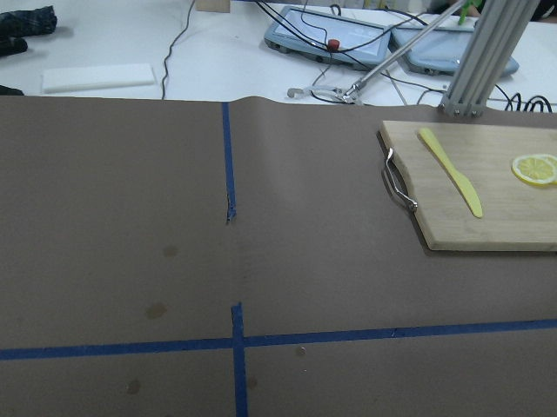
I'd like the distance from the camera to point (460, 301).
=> Looks like 43.3cm.
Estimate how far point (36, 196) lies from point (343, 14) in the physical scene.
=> My estimate is 101.0cm.
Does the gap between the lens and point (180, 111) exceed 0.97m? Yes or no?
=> No.
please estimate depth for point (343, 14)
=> 117.0cm.
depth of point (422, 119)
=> Point (422, 119) sits about 65.3cm away.
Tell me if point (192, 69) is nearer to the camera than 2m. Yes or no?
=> Yes.
